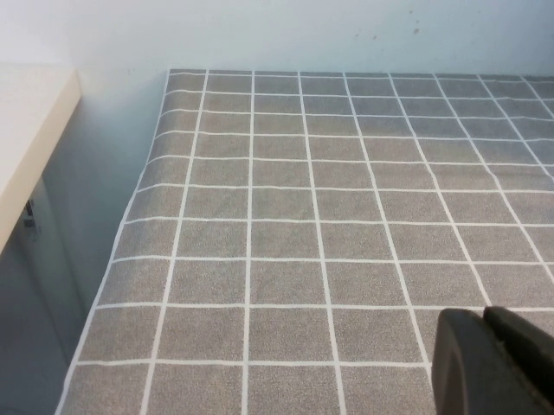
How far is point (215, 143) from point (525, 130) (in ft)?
0.96

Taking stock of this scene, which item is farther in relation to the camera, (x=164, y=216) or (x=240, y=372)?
(x=164, y=216)

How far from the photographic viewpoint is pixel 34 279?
667 millimetres

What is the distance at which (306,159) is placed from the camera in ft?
1.50

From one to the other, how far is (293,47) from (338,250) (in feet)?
0.99

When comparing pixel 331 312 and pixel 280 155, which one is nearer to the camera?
pixel 331 312

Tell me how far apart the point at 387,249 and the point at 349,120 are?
189 millimetres

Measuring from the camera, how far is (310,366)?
28.9cm

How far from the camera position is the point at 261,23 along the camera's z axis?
1.845 ft

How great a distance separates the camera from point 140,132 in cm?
63.6

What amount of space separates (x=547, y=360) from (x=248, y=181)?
0.35 meters

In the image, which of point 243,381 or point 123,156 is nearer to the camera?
point 243,381

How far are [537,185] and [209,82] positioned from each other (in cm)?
34.4

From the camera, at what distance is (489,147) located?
478 mm

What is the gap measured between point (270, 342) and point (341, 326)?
1.73 inches

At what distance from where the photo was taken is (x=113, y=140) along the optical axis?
0.64 meters

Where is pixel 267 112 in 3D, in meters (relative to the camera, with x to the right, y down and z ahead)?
(-0.006, -0.102, 0.524)

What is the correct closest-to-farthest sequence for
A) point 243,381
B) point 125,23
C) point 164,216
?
point 243,381 < point 164,216 < point 125,23

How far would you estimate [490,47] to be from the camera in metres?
0.59

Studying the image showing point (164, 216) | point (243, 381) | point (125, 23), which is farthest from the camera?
point (125, 23)

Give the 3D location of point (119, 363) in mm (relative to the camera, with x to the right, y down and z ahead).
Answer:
(-85, 82, 290)

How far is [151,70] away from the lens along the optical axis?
1.929 feet

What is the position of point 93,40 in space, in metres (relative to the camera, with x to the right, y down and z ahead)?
(-0.192, -0.187, 0.565)
